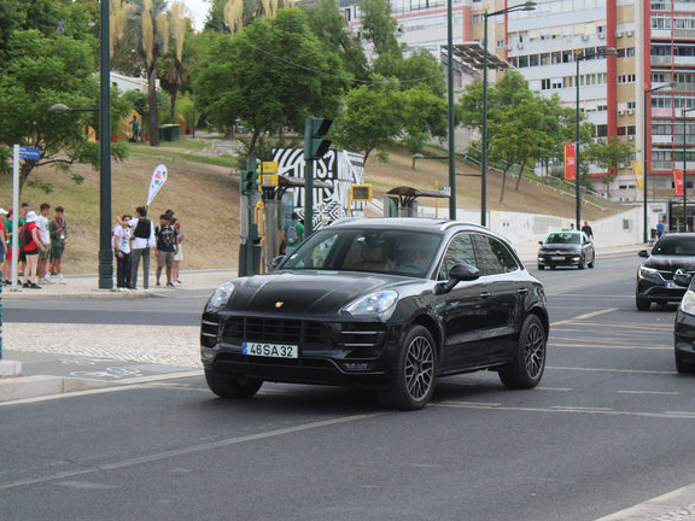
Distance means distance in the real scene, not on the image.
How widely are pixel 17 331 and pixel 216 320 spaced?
7101mm

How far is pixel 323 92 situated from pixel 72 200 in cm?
1852

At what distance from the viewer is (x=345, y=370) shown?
7.75m

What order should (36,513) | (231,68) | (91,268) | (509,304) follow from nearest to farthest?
(36,513)
(509,304)
(91,268)
(231,68)

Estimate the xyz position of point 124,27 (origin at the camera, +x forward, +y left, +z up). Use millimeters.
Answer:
(55687, 12487, 13096)

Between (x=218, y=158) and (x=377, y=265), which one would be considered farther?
(x=218, y=158)

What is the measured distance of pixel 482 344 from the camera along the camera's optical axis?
9192 mm

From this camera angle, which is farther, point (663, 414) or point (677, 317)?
point (677, 317)

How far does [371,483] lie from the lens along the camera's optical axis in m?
5.73

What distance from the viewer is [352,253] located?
896 cm

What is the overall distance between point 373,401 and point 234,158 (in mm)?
50446

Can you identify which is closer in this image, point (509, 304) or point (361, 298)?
point (361, 298)

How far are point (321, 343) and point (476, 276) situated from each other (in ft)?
5.46

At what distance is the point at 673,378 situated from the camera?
1088 centimetres

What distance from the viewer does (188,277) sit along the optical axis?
3104cm

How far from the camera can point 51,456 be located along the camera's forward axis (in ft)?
21.0

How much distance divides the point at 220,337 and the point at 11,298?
14422mm

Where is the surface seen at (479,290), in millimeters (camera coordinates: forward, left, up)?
(9208, -1227, -274)

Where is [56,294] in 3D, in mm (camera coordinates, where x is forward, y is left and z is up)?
(21734, 6378, -753)

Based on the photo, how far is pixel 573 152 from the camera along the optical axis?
210 feet

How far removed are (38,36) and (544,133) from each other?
47.7m

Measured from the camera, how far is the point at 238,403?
28.4 ft

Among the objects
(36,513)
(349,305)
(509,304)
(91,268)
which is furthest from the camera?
(91,268)
